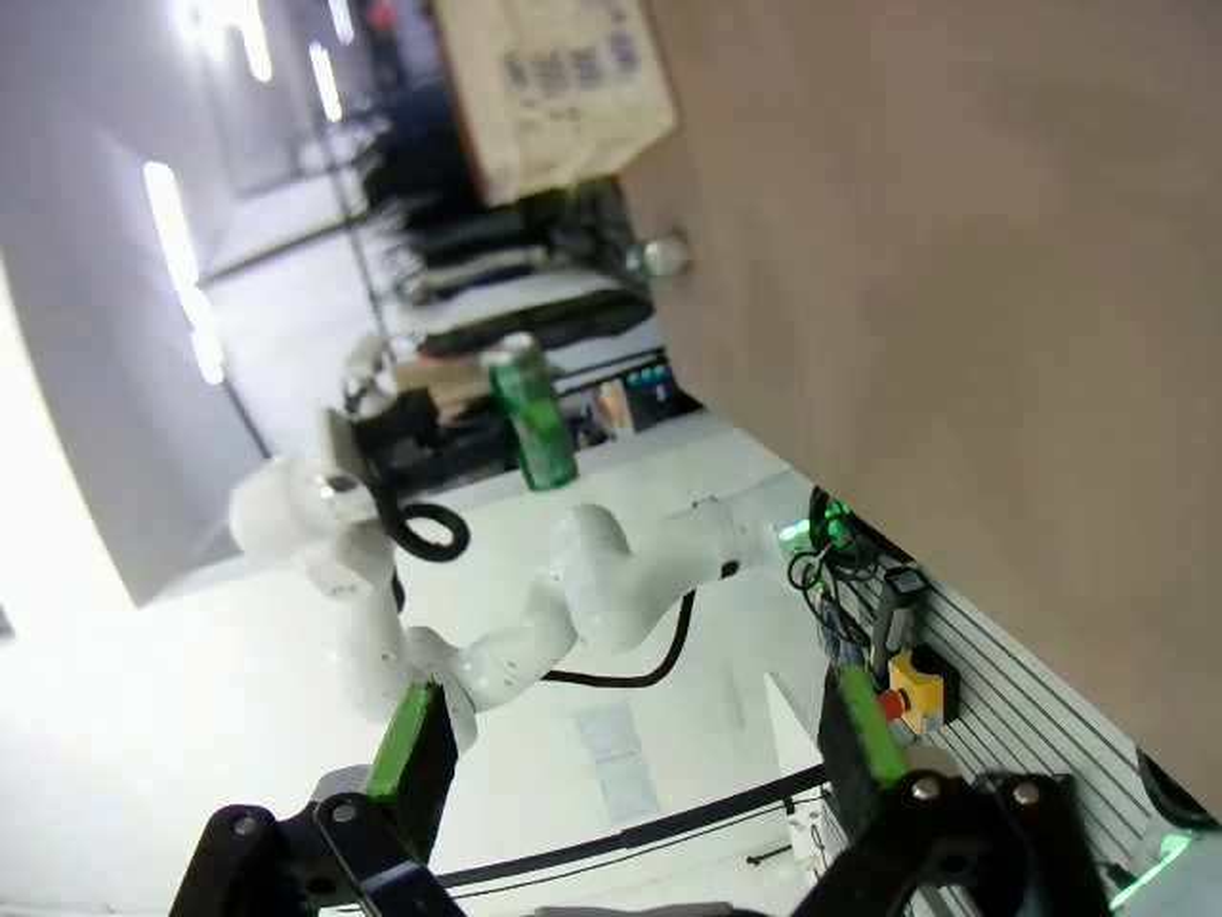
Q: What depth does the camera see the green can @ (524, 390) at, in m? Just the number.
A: 0.582
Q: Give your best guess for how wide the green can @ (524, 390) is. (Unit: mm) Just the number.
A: 42
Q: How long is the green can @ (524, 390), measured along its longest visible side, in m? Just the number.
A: 0.134
